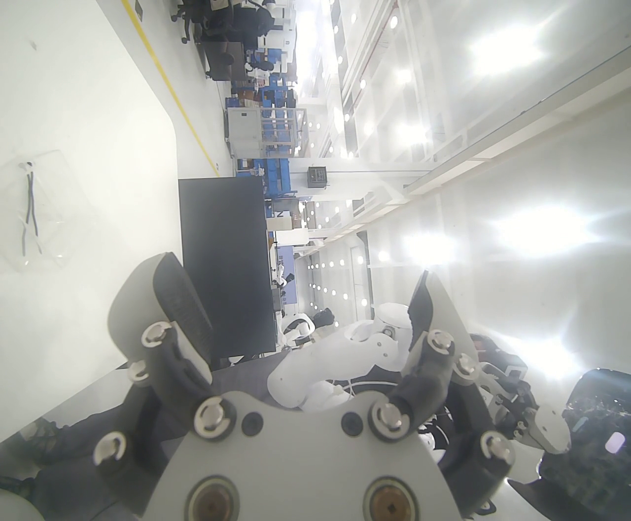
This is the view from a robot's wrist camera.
the surface at column 230, row 39 vs the surface at column 316, row 100 nearer: the surface at column 230, row 39
the surface at column 334, row 83 vs the surface at column 544, row 53 nearer: the surface at column 544, row 53
the surface at column 226, row 17 vs the surface at column 89, row 45 nearer: the surface at column 89, row 45
depth to the surface at column 289, row 331: 8.2 feet
point-to-point distance the surface at column 226, row 17–the surface at column 289, row 331: 12.6 feet
